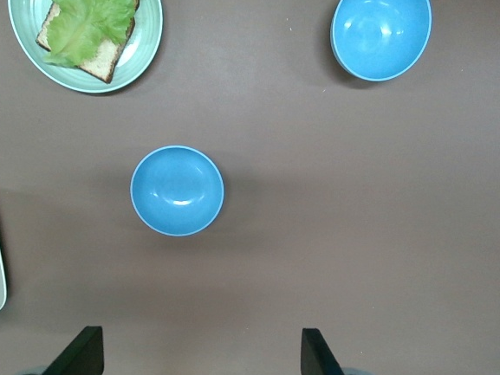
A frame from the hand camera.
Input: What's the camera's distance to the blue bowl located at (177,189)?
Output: 53.0 cm
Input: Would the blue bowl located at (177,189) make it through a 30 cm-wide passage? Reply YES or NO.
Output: YES
